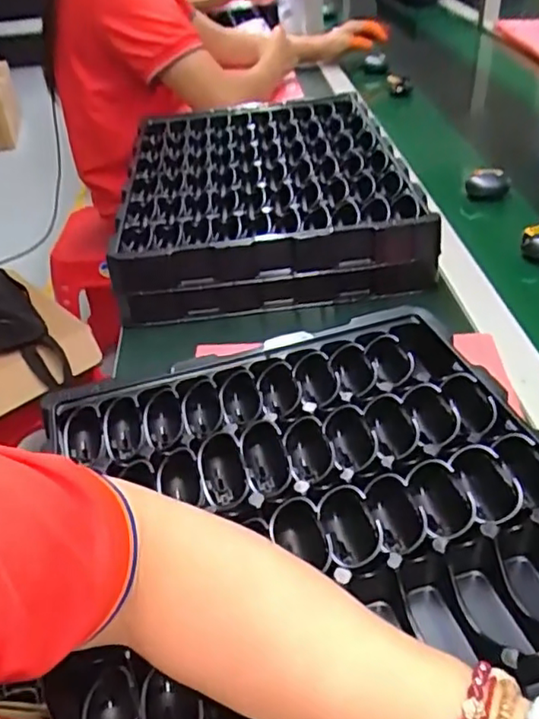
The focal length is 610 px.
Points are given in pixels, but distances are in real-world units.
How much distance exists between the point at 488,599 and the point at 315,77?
1100mm

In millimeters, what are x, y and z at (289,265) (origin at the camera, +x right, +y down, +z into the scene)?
(19, -91, 606)

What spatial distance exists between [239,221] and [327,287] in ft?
0.37

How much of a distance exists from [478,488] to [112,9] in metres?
0.63

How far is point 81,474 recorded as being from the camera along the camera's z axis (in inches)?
10.98

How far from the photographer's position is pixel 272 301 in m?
0.63

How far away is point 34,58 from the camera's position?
1.91 meters

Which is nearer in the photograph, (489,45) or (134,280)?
(134,280)

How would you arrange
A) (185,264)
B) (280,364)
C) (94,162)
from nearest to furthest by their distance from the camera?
(280,364) < (185,264) < (94,162)

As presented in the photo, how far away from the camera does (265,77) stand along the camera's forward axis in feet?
3.69

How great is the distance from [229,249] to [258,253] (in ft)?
0.10

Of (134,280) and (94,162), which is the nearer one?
(134,280)

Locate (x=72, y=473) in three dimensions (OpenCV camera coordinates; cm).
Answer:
(-9.0, 5.2, 27.3)

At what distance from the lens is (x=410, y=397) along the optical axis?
1.546 ft

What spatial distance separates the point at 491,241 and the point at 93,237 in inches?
29.44

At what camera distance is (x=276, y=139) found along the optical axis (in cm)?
85.5

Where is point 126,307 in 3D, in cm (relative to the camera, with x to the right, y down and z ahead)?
(-14.3, -5.2, 61.2)

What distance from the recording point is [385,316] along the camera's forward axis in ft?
1.72

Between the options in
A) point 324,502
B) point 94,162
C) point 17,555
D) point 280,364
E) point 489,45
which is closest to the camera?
point 17,555

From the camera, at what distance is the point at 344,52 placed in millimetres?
1184

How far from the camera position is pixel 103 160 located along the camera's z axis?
108.7 cm

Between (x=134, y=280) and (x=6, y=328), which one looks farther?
(x=6, y=328)

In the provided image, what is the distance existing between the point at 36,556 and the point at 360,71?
1277mm
